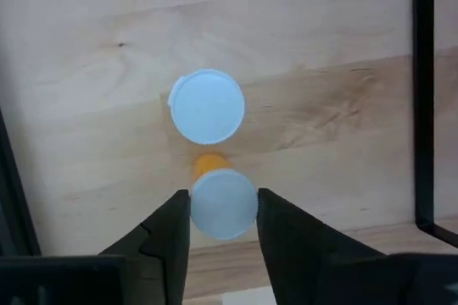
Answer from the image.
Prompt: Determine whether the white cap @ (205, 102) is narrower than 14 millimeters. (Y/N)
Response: N.

